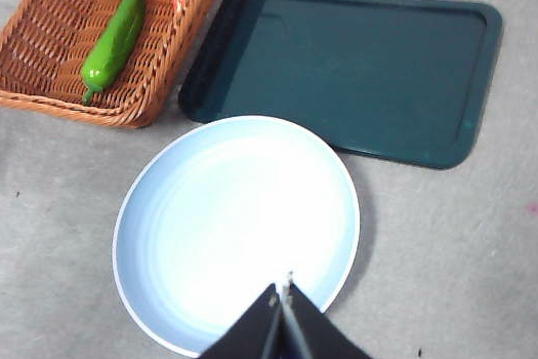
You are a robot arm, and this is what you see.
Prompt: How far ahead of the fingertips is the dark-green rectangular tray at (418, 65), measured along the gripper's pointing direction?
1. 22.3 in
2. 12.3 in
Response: 2

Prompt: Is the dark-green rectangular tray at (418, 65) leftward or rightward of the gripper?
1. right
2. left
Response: 1

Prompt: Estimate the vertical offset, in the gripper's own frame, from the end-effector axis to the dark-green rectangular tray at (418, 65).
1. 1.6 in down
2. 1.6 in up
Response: 2

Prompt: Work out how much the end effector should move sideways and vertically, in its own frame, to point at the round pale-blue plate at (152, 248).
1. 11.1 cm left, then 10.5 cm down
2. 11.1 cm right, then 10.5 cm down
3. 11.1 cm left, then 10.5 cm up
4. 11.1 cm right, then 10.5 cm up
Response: 1

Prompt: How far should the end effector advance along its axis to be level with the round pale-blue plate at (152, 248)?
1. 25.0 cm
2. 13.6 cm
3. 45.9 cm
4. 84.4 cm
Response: 1

